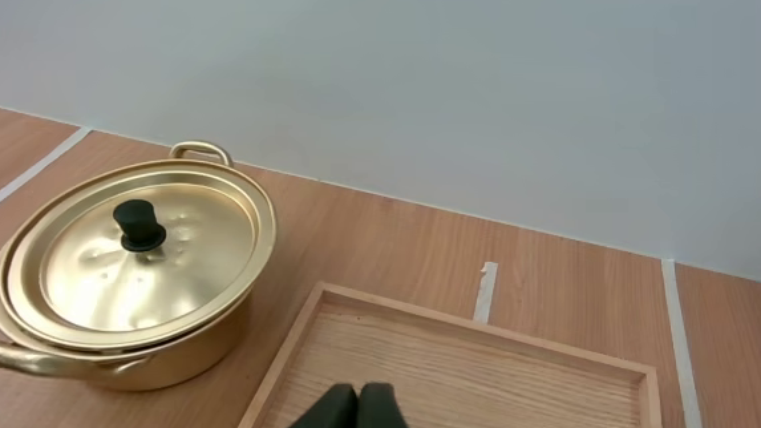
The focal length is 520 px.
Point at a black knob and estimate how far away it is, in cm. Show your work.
Position in the image: (133, 215)
Edges: (132, 200), (147, 250)
Size in pixels = √((147 - 132)² + (250 - 200)²) = 52 px
Real size ≈ 3.2 cm
Depth = focal length · real size / size in pixels = 520 · 3.2 / 52 = 32.0 cm
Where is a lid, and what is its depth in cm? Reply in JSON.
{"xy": [145, 251], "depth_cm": 32.7}
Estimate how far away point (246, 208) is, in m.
0.371
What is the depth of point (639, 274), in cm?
47.3
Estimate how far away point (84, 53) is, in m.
0.486
